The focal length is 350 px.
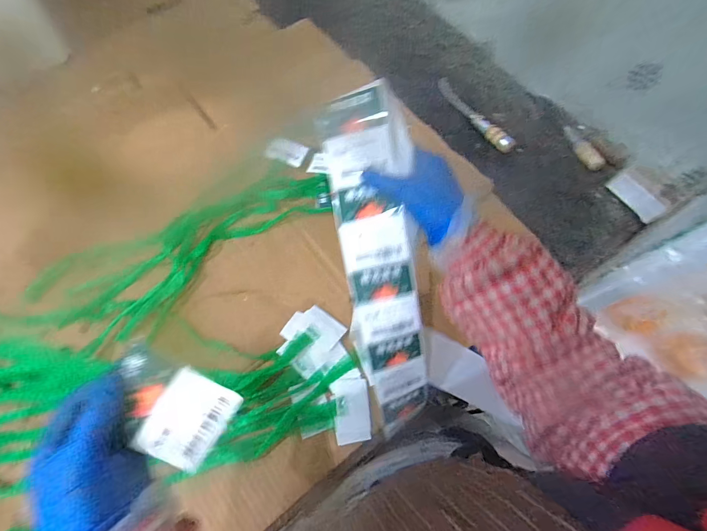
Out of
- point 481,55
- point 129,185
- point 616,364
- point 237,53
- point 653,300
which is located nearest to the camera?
point 616,364

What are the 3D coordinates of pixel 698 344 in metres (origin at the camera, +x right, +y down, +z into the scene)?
(0.448, 0.102, 0.457)

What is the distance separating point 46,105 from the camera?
1.913 ft

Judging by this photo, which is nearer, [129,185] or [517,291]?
[517,291]

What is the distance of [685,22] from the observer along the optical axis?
0.513 metres

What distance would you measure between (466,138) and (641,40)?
0.306m

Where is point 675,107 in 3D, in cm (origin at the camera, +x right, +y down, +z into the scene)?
(50.0, -24.5, 54.8)

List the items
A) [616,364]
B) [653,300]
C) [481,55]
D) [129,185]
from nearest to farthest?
[616,364], [653,300], [129,185], [481,55]

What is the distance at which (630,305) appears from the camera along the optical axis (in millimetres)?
455

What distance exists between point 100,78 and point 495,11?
75.0 centimetres

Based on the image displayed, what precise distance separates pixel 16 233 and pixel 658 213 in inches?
37.85

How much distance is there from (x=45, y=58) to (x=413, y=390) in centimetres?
80.2

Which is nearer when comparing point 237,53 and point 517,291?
point 517,291

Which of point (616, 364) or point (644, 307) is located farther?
point (644, 307)

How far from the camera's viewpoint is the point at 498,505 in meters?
0.211

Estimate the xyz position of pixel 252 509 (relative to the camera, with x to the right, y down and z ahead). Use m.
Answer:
(-0.112, 0.271, 0.391)

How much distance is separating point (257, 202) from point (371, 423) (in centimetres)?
35.2

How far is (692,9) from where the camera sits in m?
0.502

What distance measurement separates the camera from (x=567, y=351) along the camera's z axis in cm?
28.5

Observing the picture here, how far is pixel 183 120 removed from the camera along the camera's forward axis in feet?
1.968

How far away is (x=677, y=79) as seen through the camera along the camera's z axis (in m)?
0.537

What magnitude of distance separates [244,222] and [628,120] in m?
0.707

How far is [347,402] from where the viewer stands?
0.427 meters
